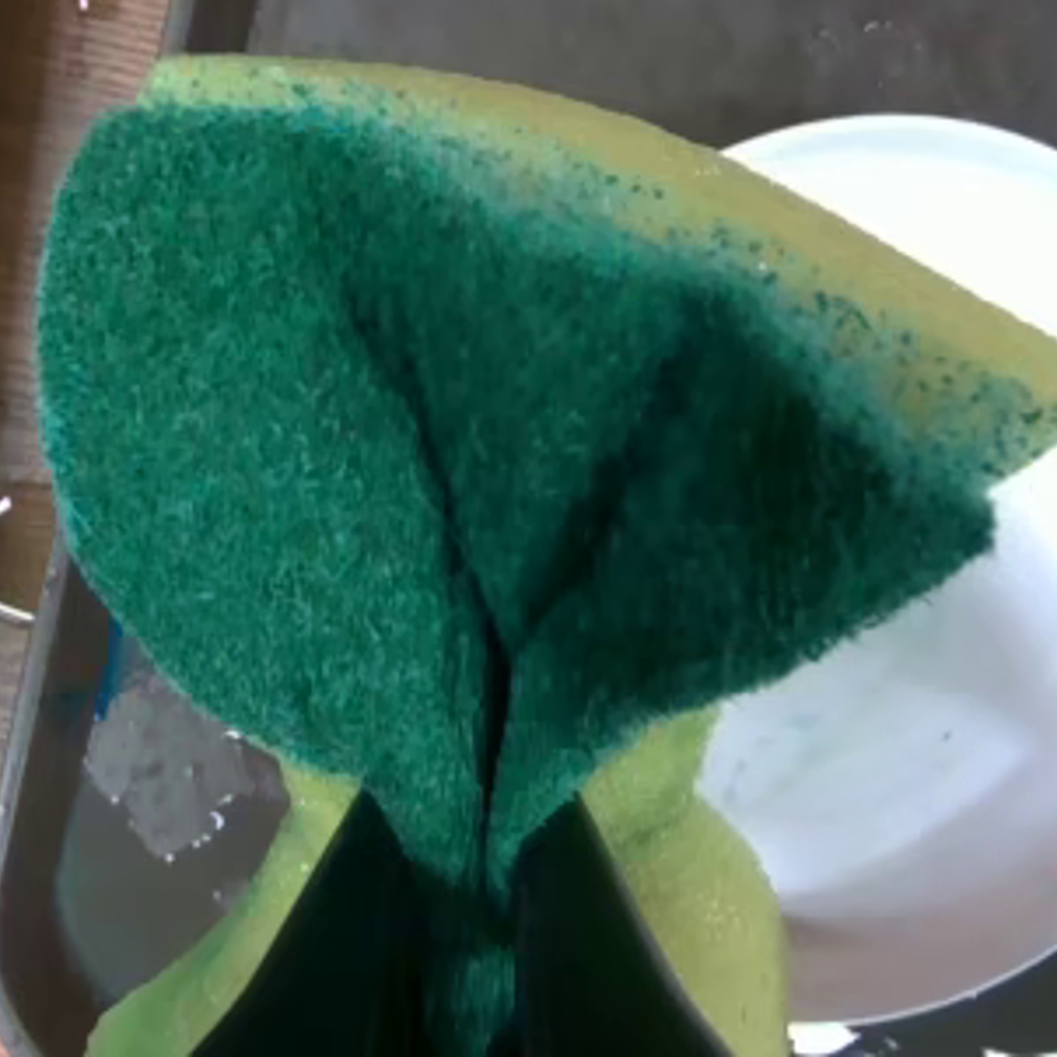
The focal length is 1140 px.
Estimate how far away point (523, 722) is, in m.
0.079
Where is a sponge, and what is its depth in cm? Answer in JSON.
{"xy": [530, 428], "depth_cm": 7.9}
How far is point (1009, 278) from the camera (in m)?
0.234
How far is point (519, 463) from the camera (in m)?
0.080
